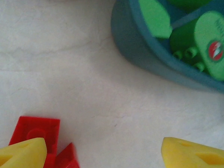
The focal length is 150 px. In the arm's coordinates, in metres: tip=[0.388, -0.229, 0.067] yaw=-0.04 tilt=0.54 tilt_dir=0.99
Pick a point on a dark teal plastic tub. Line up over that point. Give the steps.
Dark teal plastic tub: pixel (145, 63)
Where the gripper would land: (88, 128)
Gap right in the picture ≈ 0.039 m
Gap up in the picture ≈ 0.056 m
Picture right, in the arm's axes = (cos(yaw), sin(yaw)) = (cos(-0.04), sin(-0.04)) = (0.999, -0.040)
Picture up, in the arm's axes = (-sin(yaw), cos(yaw)) = (0.040, 0.999)
Move = gap right × picture right + gap up × picture up = 0.039 × (0.999, -0.040) + 0.056 × (0.040, 0.999) = (0.041, 0.054) m
New position = tip + move = (0.388, -0.229) + (0.041, 0.054) = (0.429, -0.175) m
Distance to move = √(0.041² + 0.054²) = 0.068 m
Lined up to begin with (within 0.02 m)? 0.068 ≥ 0.02, so no
